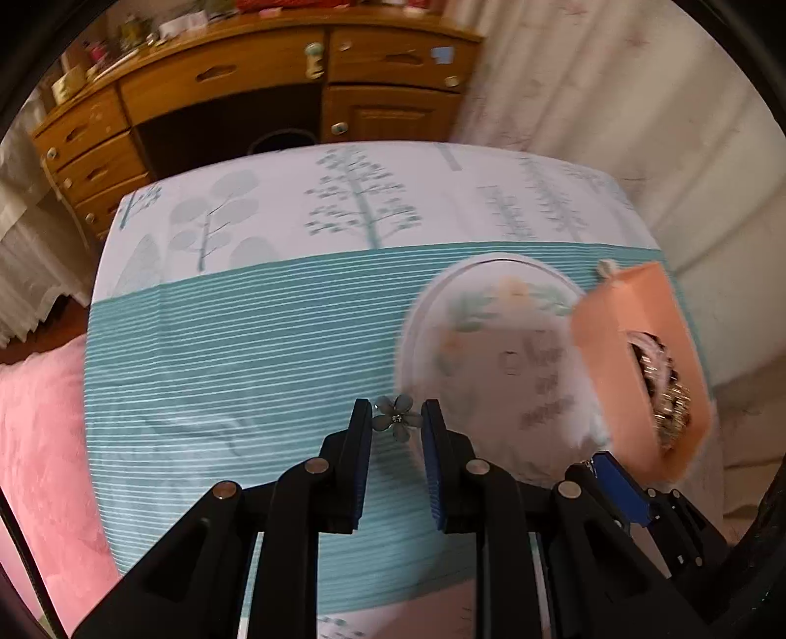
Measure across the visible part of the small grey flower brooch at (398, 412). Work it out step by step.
Physical span ≈ 2.1 cm
Opposite edges: (392, 427), (407, 394)
Span in pixels = √((407 − 392)² + (427 − 394)²) = 36 px
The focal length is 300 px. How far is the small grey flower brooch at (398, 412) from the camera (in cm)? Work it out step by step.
Distance from the camera = focal length × physical span / span in pixels = 300 × 2.1 / 36 = 17.5 cm
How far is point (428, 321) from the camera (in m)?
0.194
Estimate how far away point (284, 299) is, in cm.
18.4
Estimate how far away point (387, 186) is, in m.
0.234
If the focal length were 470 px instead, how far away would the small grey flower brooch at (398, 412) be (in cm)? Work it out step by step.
Distance from the camera = focal length × physical span / span in pixels = 470 × 2.1 / 36 = 27.4 cm
